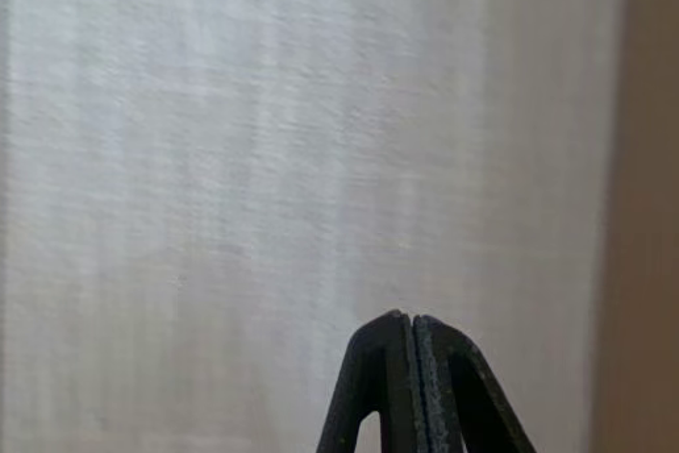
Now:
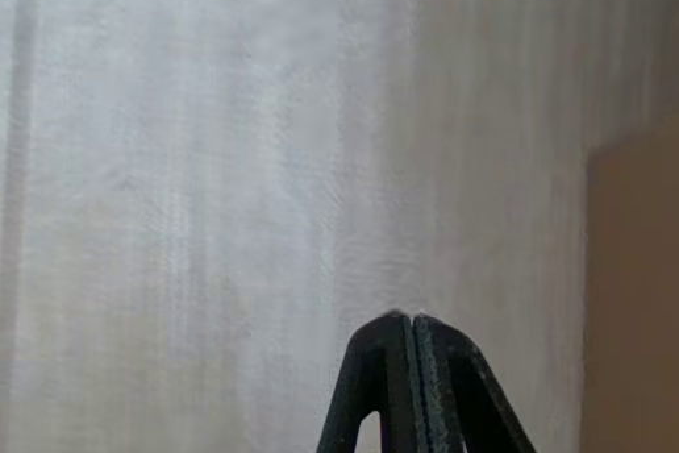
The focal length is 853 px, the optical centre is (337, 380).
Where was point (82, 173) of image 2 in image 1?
out of view
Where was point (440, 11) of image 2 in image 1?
out of view
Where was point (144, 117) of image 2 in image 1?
out of view
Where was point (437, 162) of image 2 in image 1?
out of view
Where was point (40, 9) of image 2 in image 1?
out of view
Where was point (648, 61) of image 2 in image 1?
out of view
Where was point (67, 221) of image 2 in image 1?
out of view
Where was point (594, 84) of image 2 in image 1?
out of view
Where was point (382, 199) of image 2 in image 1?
out of view
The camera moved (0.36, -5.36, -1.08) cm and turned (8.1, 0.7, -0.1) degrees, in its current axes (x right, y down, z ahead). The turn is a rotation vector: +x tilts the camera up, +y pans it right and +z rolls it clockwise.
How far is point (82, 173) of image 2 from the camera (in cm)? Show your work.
Same point in image 1: out of view, so can't triangulate
Estimated depth ~ 18.3 cm
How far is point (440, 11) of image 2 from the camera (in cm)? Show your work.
Same point in image 1: out of view, so can't triangulate
Estimated depth ~ 19.9 cm
